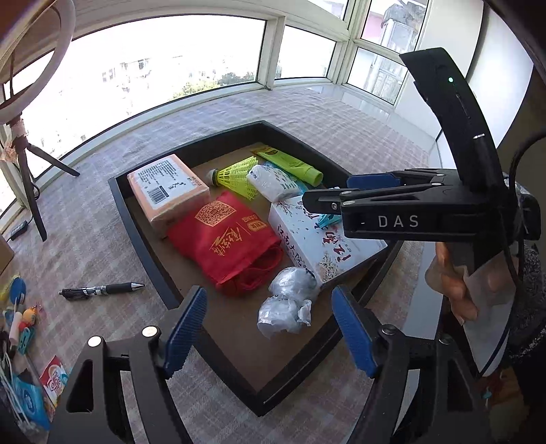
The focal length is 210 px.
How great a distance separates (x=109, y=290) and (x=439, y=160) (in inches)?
43.89

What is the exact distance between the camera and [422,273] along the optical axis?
0.926ft

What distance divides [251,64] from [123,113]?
50.9 centimetres

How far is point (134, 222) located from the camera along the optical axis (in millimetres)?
207

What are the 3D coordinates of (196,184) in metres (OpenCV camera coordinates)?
(-0.091, -0.059, 0.248)

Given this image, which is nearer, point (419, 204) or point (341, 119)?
point (419, 204)

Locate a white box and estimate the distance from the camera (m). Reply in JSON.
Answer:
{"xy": [317, 249], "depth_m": 0.231}

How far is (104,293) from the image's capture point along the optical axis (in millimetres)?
187

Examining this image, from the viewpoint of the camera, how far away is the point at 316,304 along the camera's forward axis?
23.0 centimetres

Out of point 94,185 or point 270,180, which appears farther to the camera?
point 94,185

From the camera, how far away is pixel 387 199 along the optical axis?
9.4 cm

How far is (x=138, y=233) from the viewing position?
0.198m

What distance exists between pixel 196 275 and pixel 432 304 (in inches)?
14.06

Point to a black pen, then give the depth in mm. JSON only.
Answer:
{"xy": [102, 290], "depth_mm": 185}

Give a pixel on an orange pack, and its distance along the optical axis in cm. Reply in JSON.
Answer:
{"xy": [167, 191], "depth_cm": 23.5}

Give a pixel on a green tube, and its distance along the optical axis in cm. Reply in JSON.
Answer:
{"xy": [290, 164], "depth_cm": 35.2}

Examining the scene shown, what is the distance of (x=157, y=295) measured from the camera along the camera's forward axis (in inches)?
8.20

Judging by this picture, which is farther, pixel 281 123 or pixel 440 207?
pixel 281 123

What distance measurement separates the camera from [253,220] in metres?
0.245

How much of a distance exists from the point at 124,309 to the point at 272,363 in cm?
17.8

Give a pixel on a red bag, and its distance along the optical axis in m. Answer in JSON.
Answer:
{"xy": [225, 239], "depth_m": 0.212}

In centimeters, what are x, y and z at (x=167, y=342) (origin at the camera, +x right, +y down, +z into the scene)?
(-3.9, 4.3, 6.6)

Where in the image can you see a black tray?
(143, 218)
